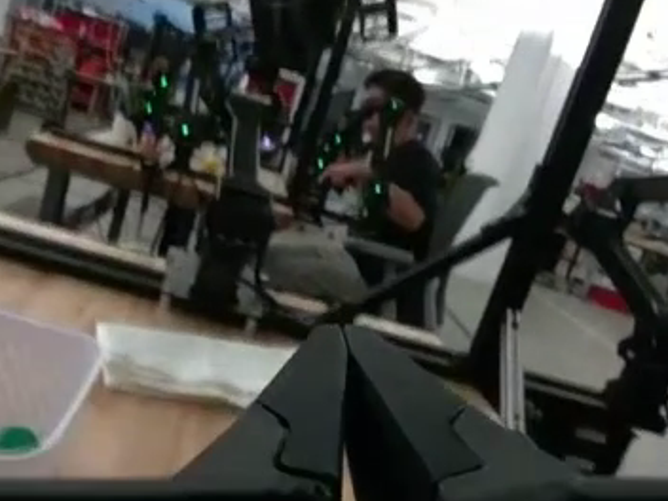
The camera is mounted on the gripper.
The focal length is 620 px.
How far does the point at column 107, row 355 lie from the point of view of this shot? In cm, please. 52.2 centimeters
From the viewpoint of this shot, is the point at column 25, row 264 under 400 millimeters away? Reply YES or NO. NO
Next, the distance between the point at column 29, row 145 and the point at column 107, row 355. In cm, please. 138.1 centimeters
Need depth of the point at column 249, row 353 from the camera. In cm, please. 64.2 centimeters
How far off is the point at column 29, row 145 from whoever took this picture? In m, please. 1.672 meters
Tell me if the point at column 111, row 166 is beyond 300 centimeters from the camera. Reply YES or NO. NO
